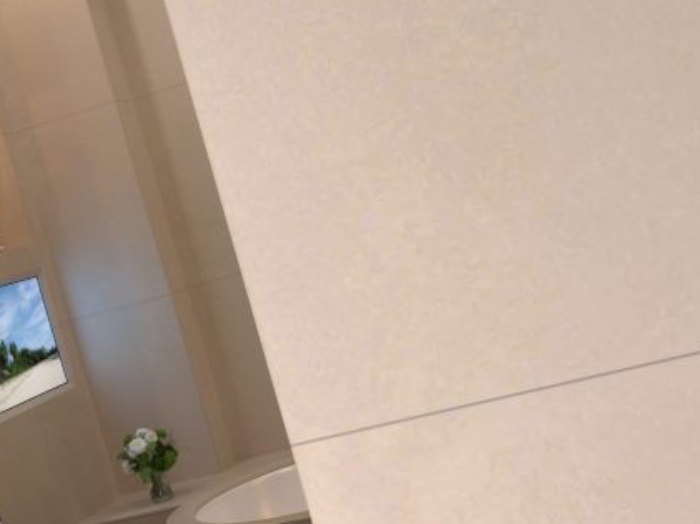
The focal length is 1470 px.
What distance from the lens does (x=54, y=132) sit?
187 inches

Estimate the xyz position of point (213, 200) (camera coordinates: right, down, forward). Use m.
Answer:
(-0.44, -0.20, 4.79)

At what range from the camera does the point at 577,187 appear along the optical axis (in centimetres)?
86

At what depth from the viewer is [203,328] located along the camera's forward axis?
4854mm

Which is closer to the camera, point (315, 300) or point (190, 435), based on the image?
point (315, 300)

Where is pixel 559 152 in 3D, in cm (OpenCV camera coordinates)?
(12, -6, 86)

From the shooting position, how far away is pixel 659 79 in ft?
2.78

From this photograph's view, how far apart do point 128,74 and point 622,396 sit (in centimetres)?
410

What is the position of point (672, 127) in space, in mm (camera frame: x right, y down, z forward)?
(183, -76, 848)

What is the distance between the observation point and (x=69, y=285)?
188 inches

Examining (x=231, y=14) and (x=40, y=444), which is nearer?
(x=231, y=14)

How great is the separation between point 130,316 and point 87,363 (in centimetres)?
22

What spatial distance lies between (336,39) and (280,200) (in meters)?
0.10

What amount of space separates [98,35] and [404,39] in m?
3.93

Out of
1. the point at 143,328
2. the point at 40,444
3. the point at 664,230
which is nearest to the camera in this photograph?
the point at 664,230

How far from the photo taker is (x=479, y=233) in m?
0.88

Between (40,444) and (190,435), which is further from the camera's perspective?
(190,435)

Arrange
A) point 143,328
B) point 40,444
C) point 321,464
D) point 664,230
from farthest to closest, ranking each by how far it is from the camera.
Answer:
point 143,328 → point 40,444 → point 321,464 → point 664,230

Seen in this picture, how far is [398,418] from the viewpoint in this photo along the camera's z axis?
2.97ft

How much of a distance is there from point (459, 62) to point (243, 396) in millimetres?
4035

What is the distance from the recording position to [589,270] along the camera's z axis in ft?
2.85

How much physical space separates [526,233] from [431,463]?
15 cm

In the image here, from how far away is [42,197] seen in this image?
15.7ft
